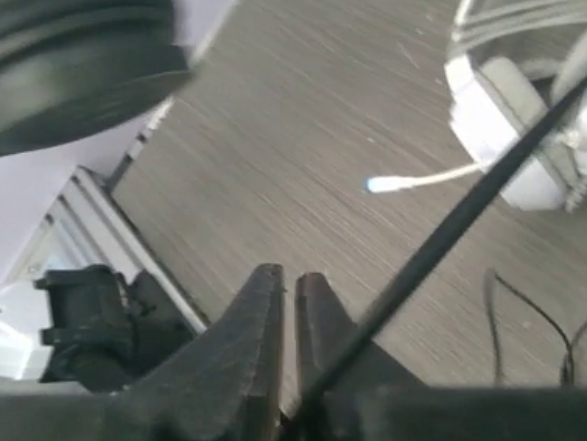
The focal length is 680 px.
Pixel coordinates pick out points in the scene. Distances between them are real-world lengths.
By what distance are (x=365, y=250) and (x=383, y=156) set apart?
0.080m

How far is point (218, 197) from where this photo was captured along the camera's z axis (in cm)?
66.4

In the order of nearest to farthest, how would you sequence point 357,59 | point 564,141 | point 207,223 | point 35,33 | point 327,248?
point 35,33
point 564,141
point 327,248
point 357,59
point 207,223

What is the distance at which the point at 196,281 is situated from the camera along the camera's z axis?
2.125 ft

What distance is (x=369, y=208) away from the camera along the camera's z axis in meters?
0.550

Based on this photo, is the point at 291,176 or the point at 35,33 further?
the point at 291,176

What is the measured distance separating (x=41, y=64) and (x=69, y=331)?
0.369m

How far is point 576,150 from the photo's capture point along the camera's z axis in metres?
0.372

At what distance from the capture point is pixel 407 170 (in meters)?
0.537

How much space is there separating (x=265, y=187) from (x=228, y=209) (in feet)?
0.154

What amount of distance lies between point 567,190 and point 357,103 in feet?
0.772

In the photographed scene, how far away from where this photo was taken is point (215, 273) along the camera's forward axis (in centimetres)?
63.6

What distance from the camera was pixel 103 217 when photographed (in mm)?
768

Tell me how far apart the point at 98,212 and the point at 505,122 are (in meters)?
0.524

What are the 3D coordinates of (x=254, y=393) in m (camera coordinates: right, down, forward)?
(-0.005, 0.020, 0.080)

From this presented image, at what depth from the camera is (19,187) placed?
0.804 m

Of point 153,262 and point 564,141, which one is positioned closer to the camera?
point 564,141

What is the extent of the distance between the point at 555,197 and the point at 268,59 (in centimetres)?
36.4

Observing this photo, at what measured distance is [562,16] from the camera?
0.424 m

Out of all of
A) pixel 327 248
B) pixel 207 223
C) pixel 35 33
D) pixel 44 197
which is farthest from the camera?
pixel 44 197

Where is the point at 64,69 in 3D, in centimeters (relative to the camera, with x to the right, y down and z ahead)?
(-5.7, -3.8, 16.8)

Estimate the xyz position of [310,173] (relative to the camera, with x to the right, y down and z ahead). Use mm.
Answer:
(16, -42, 599)

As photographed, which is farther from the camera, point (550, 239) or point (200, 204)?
point (200, 204)
